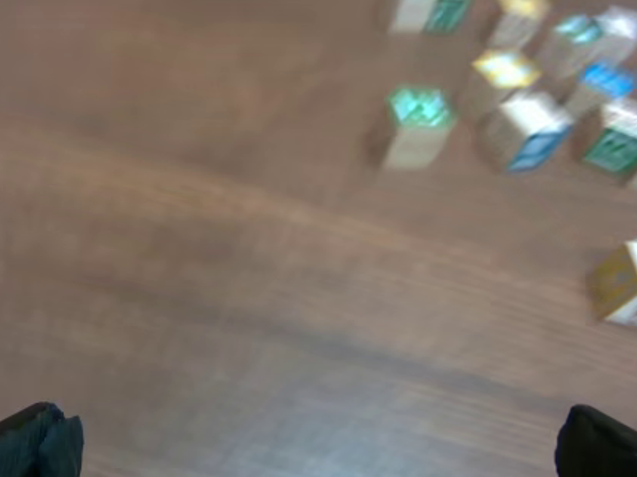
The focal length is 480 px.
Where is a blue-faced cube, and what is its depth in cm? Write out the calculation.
Location: (526, 129)
Edges: (498, 157), (553, 103)
Size in pixels = sqrt((553 - 498)**2 + (157 - 103)**2) = 77 px
True size ~ 4.6 cm
Depth = focal length * true size / size in pixels = 480 * 4.6 / 77 = 28.7 cm
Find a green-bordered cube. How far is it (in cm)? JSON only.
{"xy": [621, 129], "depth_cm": 29.1}
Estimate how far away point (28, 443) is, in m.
0.08
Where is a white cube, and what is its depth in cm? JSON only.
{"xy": [505, 73], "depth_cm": 30.1}
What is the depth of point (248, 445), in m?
0.17
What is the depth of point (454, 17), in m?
0.38
